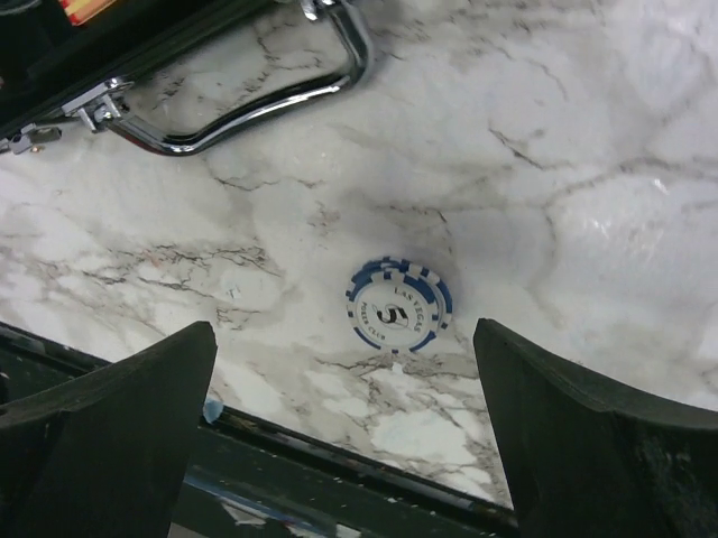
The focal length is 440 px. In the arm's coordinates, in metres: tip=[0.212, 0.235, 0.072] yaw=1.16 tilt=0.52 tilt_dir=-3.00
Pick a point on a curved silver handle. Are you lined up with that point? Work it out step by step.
Curved silver handle: pixel (344, 17)
Going straight down, the gripper lands at: (376, 277)
Error right in the image: about -0.008 m
Error up in the image: about 0.096 m
Image right, in the arm's axes = (cos(yaw), sin(yaw)) = (cos(1.16), sin(1.16)) = (0.399, 0.917)
Image up, in the arm's axes = (-sin(yaw), cos(yaw)) = (-0.917, 0.399)
Move = error right * image right + error up * image up = -0.008 * (0.399, 0.917) + 0.096 * (-0.917, 0.399) = (-0.091, 0.031) m
Goal = tip + move = (0.212, 0.235) + (-0.091, 0.031) = (0.121, 0.266) m
Distance to move = sqrt((-0.091)^2 + 0.031^2) = 0.096 m
Lined up (within 0.02 m)? 0.096 >= 0.02, so no
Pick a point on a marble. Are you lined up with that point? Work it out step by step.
Marble: pixel (524, 148)
Going straight down, the gripper lands at: (376, 277)
Error right in the image: about 0.053 m
Error up in the image: about 0.054 m
Image right, in the arm's axes = (cos(yaw), sin(yaw)) = (cos(1.16), sin(1.16)) = (0.399, 0.917)
Image up, in the arm's axes = (-sin(yaw), cos(yaw)) = (-0.917, 0.399)
Move = error right * image right + error up * image up = 0.053 * (0.399, 0.917) + 0.054 * (-0.917, 0.399) = (-0.028, 0.070) m
Goal = tip + move = (0.212, 0.235) + (-0.028, 0.070) = (0.184, 0.305) m
Distance to move = sqrt((-0.028)^2 + 0.070^2) = 0.075 m
Lined up (within 0.02 m)? 0.075 >= 0.02, so no
